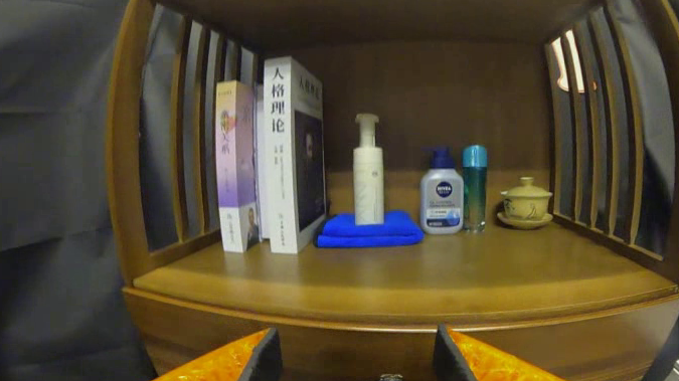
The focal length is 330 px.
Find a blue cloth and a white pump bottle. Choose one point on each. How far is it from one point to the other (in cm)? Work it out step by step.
Blue cloth: pixel (398, 232), depth ≈ 39.8 cm
White pump bottle: pixel (367, 154), depth ≈ 44.8 cm
Gap across the image ≈ 12.4 cm
Depth gap = 44.8 − 39.8 = 5.0 cm
Distance = √(gap across the image² + depth gap²) = √(12.4² + 5.0²) = 13.4 cm
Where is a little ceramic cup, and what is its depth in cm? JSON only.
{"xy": [528, 197], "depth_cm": 42.7}
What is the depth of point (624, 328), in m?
0.19
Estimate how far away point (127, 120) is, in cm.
26.1
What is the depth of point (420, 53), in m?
0.51
